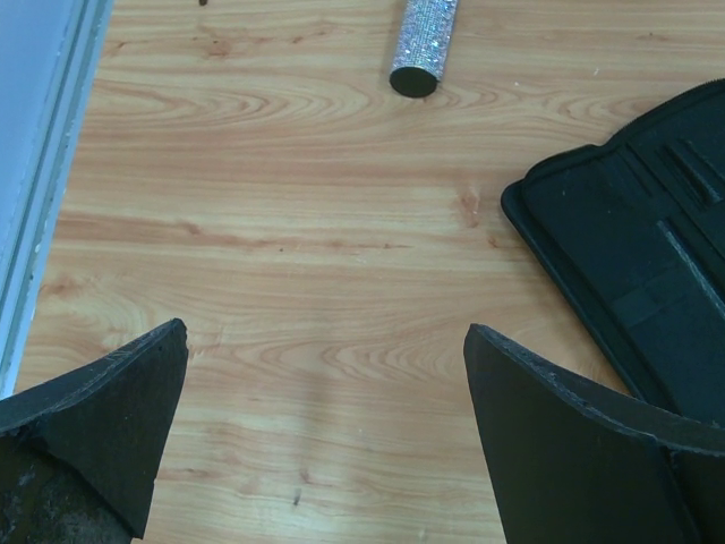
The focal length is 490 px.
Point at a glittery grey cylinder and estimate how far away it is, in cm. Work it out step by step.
Location: (418, 56)
Endpoints: (398, 40), (446, 51)
Span in pixels = √((446 - 398)² + (51 - 40)²) = 49 px
Physical span ≈ 3.7 cm
Distance = focal length · physical span / span in pixels = 490 · 3.7 / 49 = 37.0 cm
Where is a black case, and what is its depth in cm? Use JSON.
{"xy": [655, 215], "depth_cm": 34.0}
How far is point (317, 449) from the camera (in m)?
0.32
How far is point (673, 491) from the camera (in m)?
0.06
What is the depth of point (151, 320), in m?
0.36
